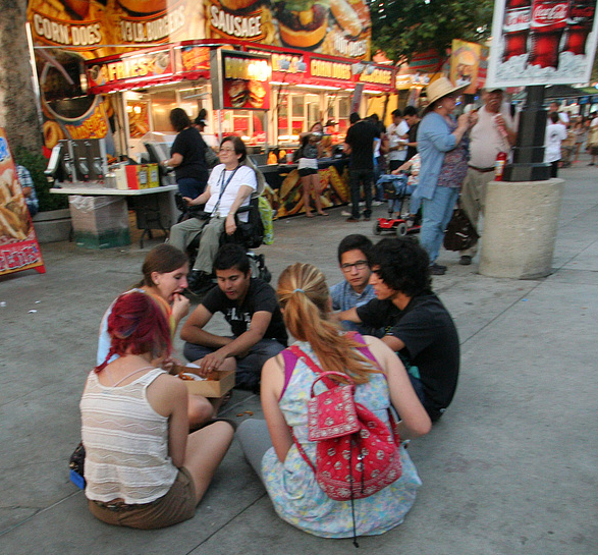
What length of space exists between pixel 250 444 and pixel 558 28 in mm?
5126

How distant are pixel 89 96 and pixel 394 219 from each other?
10.7 metres

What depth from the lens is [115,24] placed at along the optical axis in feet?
48.7

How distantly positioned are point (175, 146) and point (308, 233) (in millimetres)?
2685

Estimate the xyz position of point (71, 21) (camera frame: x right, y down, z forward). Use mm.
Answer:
(-5883, -6620, 14085)

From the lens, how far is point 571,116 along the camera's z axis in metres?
26.1

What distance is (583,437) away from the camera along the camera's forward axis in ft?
9.36

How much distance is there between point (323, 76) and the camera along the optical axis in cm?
1694

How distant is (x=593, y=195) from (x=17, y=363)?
11.6 meters

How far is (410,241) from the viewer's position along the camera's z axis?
2.84 metres

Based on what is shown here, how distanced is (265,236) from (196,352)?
217 centimetres

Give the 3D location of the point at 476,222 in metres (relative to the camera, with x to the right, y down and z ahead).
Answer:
(2.11, -0.65, 6.50)

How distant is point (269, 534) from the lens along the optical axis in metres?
2.25

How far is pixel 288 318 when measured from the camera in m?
2.12

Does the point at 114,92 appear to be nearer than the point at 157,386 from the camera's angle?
No

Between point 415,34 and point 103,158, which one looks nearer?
point 103,158

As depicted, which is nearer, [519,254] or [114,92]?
[519,254]

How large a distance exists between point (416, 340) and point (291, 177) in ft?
25.9

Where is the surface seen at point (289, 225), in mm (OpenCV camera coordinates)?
(-163, -919, 9651)

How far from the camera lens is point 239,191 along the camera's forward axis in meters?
5.21

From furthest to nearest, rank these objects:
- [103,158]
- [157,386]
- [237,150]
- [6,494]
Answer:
[103,158]
[237,150]
[6,494]
[157,386]

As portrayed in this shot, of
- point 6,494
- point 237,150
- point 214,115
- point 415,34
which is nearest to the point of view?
point 6,494

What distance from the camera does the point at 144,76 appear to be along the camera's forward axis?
13.8 metres
